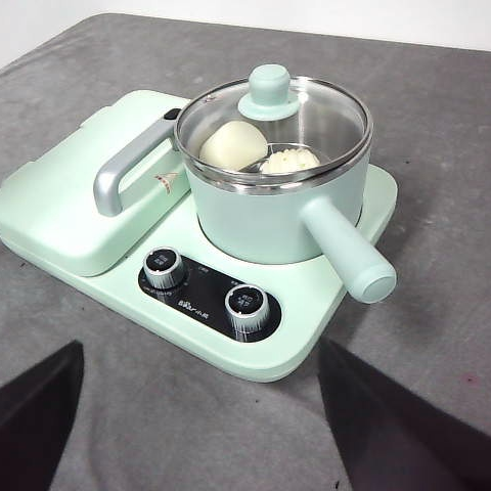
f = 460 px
lateral and vertical gripper move to the smooth bun at pixel 231,144 - 2.9 cm to the right, then 0.7 cm up
the steamer fingertip range - 24.1 cm
L/R of the ridged bun at pixel 289,161 w.r.t. gripper - right
the smooth bun at pixel 231,144 z distance from camera - 40.5 cm
approach-axis distance from fingertips to the ridged bun at pixel 289,161 - 28.3 cm
